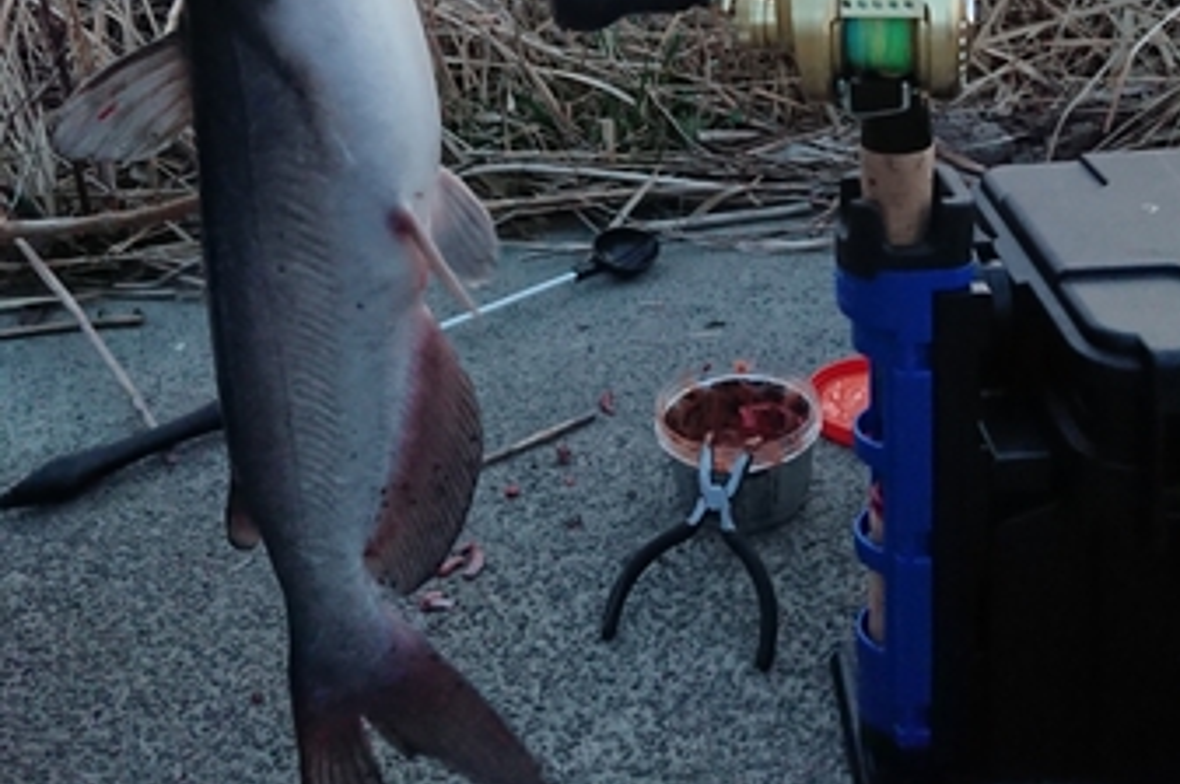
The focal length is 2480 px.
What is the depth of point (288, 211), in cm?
75.8
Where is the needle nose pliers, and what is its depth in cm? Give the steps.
Position in the image: (691, 526)
Opposite edges: (709, 439), (754, 663)
Span in the image = √((754 − 709)² + (663 − 439)²) = 228 px
Physical span ≈ 9.1 cm
Distance = focal length × physical span / span in the image = 2480 × 9.1 / 228 = 99.0 cm
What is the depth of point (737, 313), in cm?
125.2
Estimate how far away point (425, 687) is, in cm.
77.4
